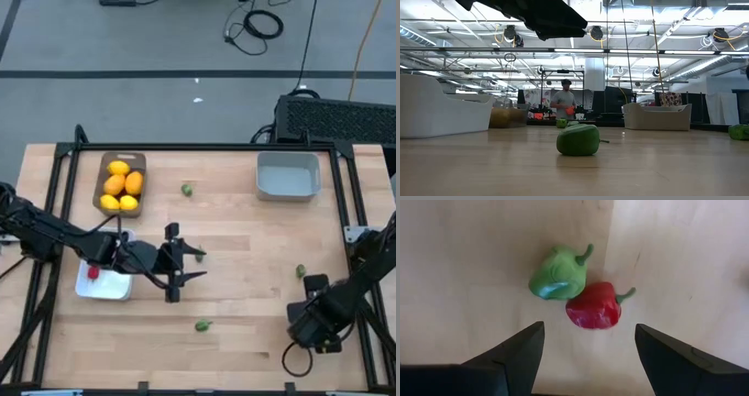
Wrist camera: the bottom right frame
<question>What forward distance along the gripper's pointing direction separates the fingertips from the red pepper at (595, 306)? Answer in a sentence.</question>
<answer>The forward offset of the red pepper at (595, 306) from the gripper's fingertips along the approach axis is 0.5 centimeters.</answer>
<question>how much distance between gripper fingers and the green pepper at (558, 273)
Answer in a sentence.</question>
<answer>Measured at the fingertips, my distance to the green pepper at (558, 273) is 4.0 centimeters.</answer>
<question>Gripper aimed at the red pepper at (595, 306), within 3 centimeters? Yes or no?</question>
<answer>yes</answer>
